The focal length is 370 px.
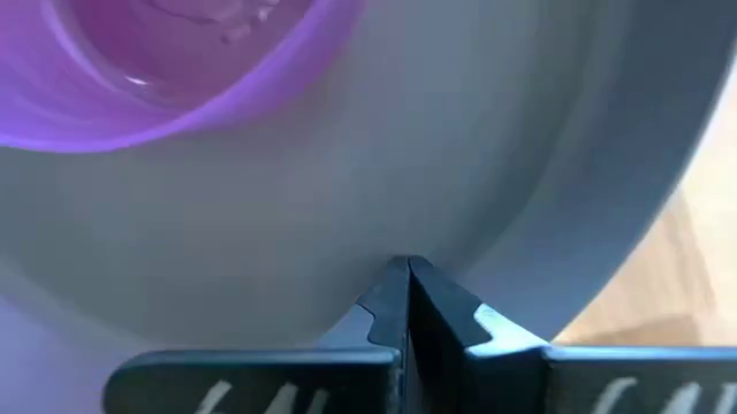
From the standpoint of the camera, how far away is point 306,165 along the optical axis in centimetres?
11.1

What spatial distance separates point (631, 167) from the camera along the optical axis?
0.334 feet

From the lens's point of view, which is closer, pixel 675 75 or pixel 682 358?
pixel 682 358

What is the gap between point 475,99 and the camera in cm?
10.7

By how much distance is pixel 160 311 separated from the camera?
11.7 centimetres

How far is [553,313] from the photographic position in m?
0.104

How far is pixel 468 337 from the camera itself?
0.204 feet

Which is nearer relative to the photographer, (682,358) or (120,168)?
(682,358)

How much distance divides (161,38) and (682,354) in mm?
133

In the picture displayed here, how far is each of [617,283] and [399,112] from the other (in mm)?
82

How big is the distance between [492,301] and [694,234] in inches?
2.39

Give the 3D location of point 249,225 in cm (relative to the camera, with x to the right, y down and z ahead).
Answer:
(-3.8, 0.5, 11.3)

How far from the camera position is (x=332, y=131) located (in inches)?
4.30

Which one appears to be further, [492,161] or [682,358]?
[492,161]

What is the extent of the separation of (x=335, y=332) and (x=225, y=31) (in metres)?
0.091

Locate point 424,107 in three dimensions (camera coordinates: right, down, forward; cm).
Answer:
(1.4, -2.9, 10.7)

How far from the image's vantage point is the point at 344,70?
10.7 centimetres

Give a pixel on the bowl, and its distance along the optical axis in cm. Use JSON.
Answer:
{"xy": [173, 69], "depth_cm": 10.9}
